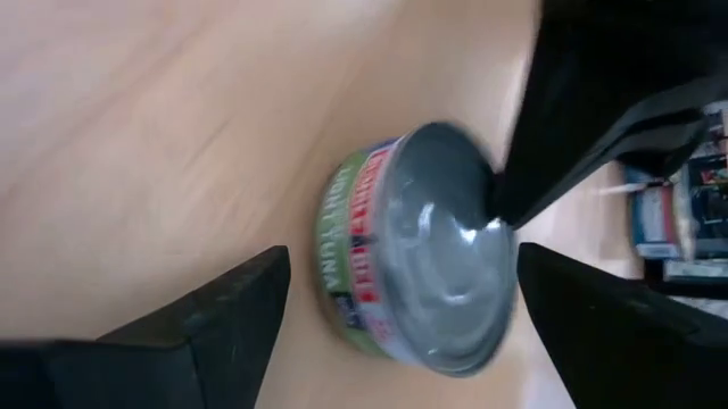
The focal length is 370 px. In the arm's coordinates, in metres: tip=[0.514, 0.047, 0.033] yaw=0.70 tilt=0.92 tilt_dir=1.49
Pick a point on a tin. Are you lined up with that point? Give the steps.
Tin: pixel (415, 250)
Where the gripper would land if lowered straight down: (394, 268)
Gap right in the image ≈ 0.011 m
Gap up in the image ≈ 0.007 m
Image right, in the arm's axes = (cos(yaw), sin(yaw)) = (cos(0.70), sin(0.70)) = (0.765, 0.644)
Image up, in the arm's axes = (-sin(yaw), cos(yaw)) = (-0.644, 0.765)
Move = gap right · image right + gap up · image up = 0.011 · (0.765, 0.644) + 0.007 · (-0.644, 0.765) = (0.004, 0.012) m
Target = tip + move = (0.514, 0.047) + (0.004, 0.012) = (0.518, 0.059) m
Distance to move = √(0.004² + 0.012²) = 0.013 m
Lined up (within 0.02 m)? 0.013 < 0.02, so yes
